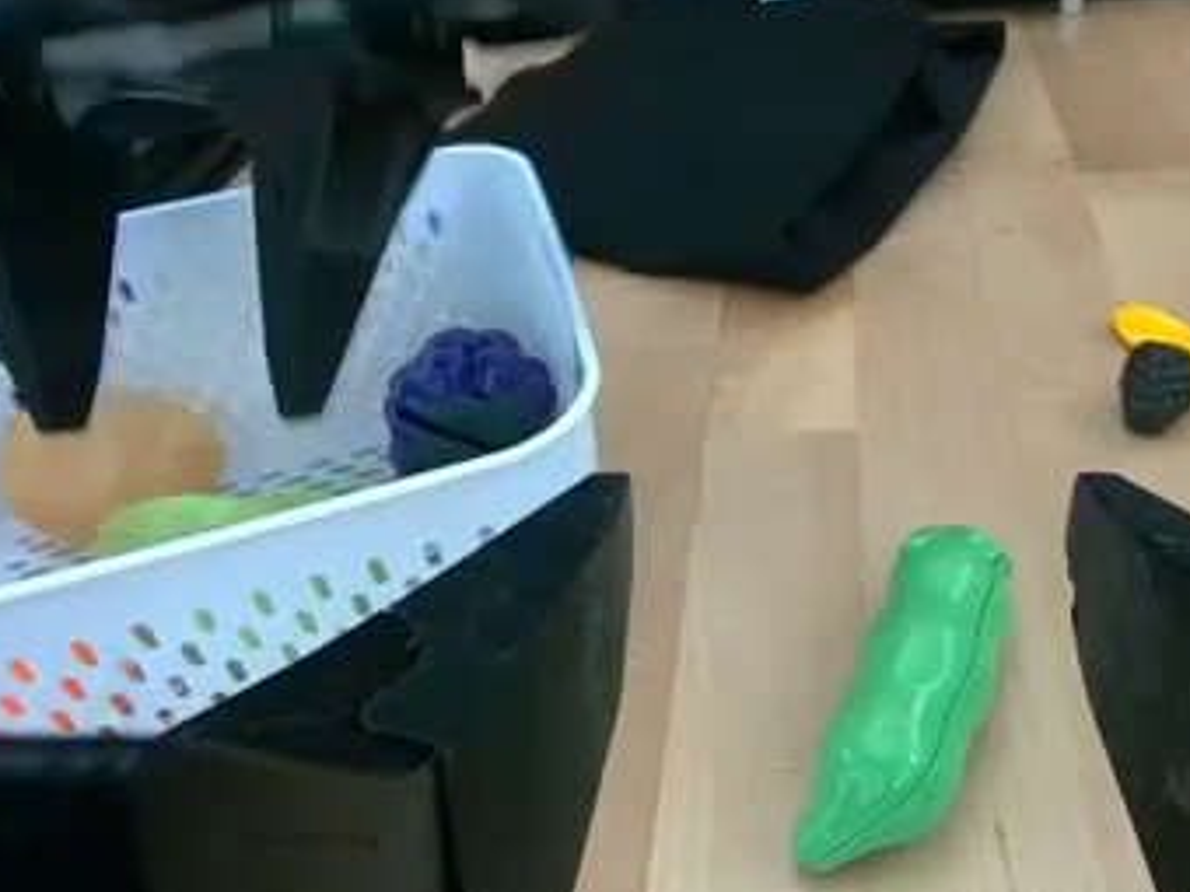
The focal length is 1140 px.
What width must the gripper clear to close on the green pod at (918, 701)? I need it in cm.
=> 2.7 centimeters
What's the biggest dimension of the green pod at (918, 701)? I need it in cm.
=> 8.0 centimeters
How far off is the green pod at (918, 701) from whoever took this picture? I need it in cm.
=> 23.2 centimeters
